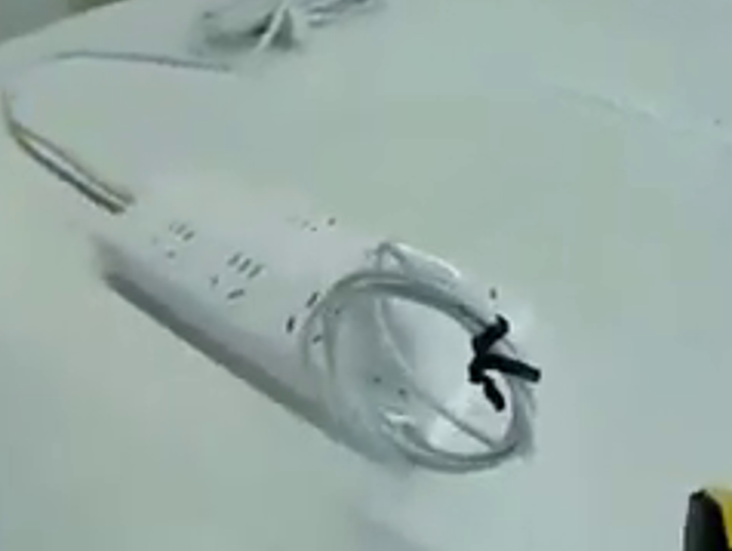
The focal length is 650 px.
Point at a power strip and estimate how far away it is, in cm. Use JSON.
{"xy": [299, 278], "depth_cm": 28.2}
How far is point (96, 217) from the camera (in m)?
0.38
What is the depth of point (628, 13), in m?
0.69
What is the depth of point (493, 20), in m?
0.66
